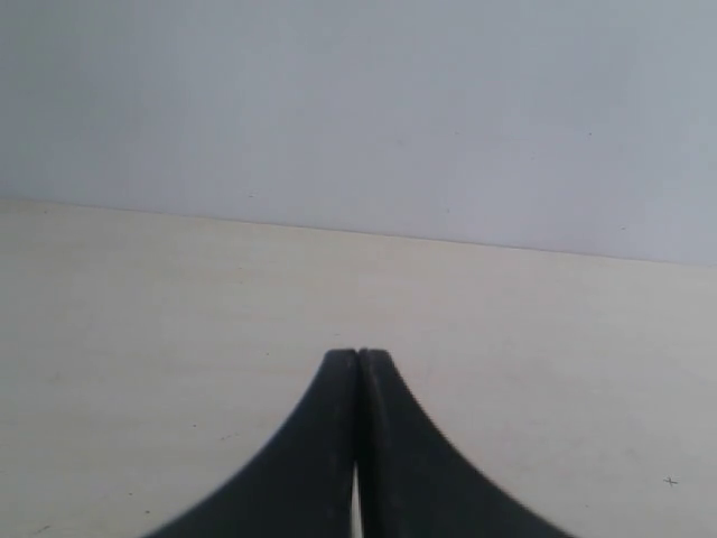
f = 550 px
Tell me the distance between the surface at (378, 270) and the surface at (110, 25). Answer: 0.384 metres
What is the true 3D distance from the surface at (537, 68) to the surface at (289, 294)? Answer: 0.372 metres
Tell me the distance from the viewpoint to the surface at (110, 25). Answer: 0.576 metres
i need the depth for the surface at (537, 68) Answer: 0.623 metres
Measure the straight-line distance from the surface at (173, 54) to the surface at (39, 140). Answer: 0.190 metres
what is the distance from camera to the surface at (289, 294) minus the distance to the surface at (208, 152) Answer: -0.092 metres
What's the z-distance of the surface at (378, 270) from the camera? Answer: 0.635 metres
